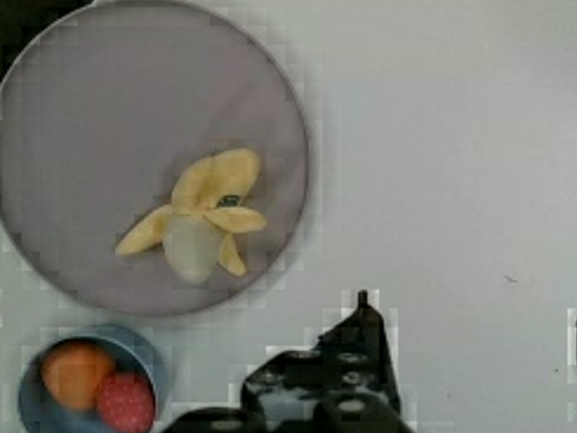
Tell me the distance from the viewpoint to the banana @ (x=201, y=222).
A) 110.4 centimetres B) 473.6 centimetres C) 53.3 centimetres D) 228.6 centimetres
C
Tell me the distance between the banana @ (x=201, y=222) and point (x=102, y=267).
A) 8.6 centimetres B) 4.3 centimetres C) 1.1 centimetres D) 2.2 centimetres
A
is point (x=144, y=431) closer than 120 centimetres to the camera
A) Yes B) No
A
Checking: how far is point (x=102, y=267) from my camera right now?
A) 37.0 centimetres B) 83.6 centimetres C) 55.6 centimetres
C
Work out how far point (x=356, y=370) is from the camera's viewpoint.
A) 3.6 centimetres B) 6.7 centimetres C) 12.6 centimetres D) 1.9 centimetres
C
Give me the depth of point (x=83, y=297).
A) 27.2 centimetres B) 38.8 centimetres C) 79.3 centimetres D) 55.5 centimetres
D
